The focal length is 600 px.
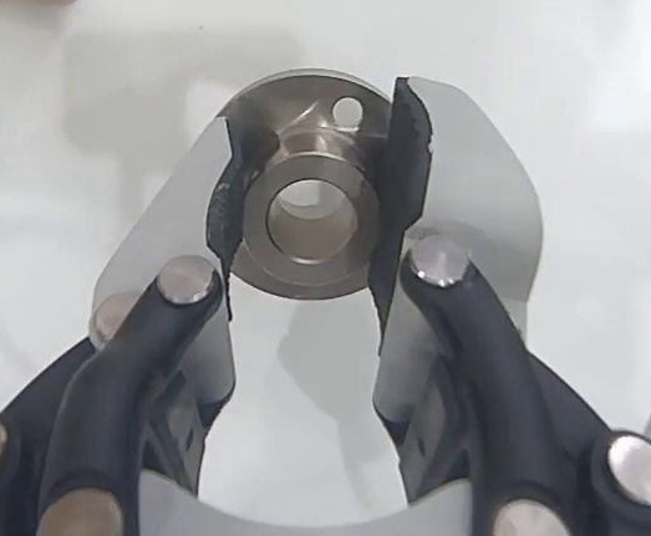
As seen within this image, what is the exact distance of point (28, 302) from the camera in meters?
0.20

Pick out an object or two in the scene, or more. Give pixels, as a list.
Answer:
- metal flanged ring (295, 225)

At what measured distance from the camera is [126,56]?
16.9cm

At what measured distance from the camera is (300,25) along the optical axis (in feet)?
0.51

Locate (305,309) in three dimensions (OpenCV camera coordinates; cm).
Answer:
(-0.6, 1.1, 17.8)

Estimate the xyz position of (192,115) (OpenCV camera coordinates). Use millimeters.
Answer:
(-40, -44, 170)

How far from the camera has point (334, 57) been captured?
0.16m

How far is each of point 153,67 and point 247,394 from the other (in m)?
0.10

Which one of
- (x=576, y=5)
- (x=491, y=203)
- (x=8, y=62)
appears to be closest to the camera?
(x=491, y=203)

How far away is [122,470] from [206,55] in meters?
0.12

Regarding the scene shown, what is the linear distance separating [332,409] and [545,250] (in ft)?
0.25

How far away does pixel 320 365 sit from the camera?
0.18 m

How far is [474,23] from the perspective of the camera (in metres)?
0.15

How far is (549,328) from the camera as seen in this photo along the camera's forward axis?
0.541ft

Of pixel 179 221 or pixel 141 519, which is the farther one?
pixel 179 221

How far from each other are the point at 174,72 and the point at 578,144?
11.3 cm

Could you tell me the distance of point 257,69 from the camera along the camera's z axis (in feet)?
0.53
